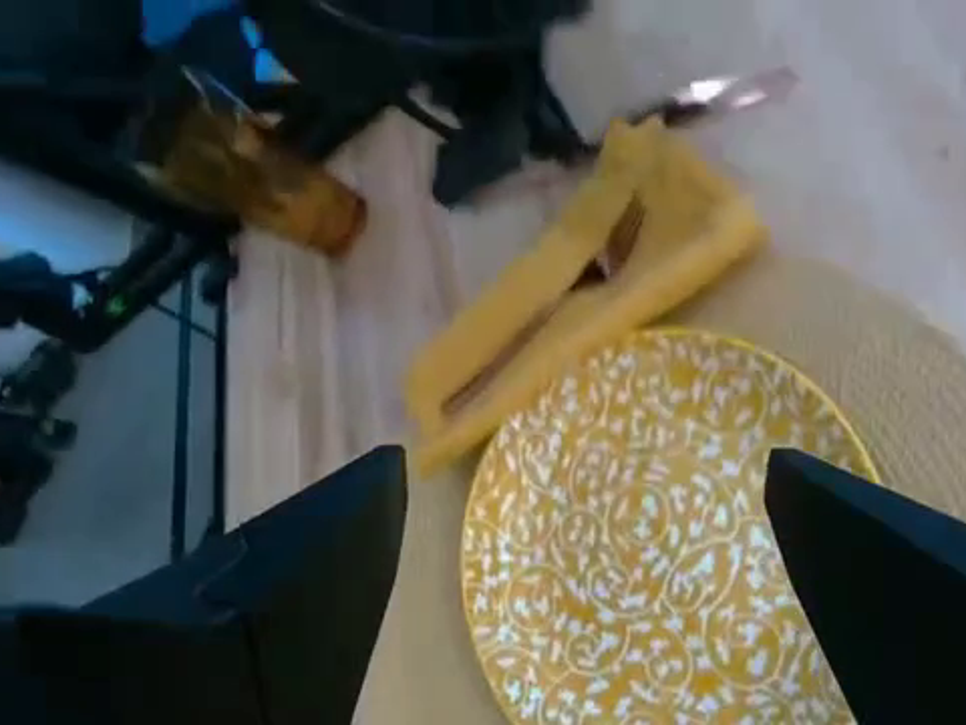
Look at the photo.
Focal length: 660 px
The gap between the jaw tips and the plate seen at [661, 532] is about two hundred twenty-nine millimetres.
